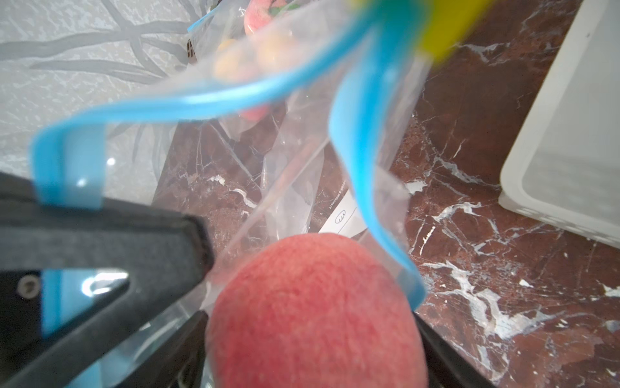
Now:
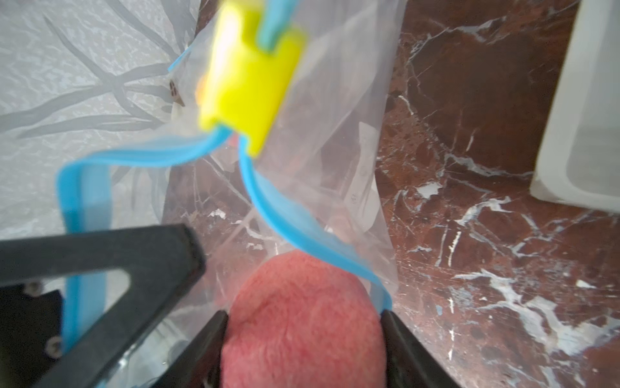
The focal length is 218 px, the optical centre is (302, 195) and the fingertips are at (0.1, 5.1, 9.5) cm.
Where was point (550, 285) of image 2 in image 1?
[498, 281]
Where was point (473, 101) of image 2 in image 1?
[467, 114]
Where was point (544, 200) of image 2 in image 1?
[508, 209]
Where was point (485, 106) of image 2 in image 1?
[476, 120]
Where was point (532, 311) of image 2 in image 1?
[480, 300]
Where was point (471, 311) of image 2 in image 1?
[431, 294]
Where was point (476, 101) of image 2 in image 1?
[470, 115]
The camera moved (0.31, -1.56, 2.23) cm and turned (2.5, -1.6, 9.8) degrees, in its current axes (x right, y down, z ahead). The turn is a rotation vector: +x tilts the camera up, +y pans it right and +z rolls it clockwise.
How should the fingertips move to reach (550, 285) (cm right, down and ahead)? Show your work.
Same point in image 1: (498, 281)
Lens distortion: small
With the camera's turn undone = (498, 281) rotated by (-2.5, 1.6, -9.8) degrees = (526, 258)
Disparity in y = 258 - 285 = -27 px
Pixels from centre = 258 - 195 = 63 px
Depth = (focal length * move down - pixels from centre * move ahead) / disparity = (218 * (-1.56) - 63 * 2.23) / (-27) = (-340.08 - 140.49) / (-27) = -480.57 / (-27) = 17.8 cm
Right of the camera ≈ 20.3 cm
Down from the camera ≈ 6.9 cm
From the fingertips = (right, down, depth) - fingertips = (20.3, 6.9, 17.8) - (0.1, 5.1, 9.5) = (20.2, 1.8, 8.3) cm
Would the fingertips close on that exact spot? no
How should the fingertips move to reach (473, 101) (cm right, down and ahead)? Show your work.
Same point in image 1: (467, 114)
Lens distortion: small, but non-square pixels can throw off triangulation
Estimated depth ≈ 20.6 cm
Right of the camera ≈ 16.2 cm
Down from the camera ≈ -8.3 cm
From the fingertips = (right, down, depth) - fingertips = (16.2, -8.3, 20.6) - (0.1, 5.1, 9.5) = (16.1, -13.4, 11.1) cm
Would the fingertips close on that exact spot? no
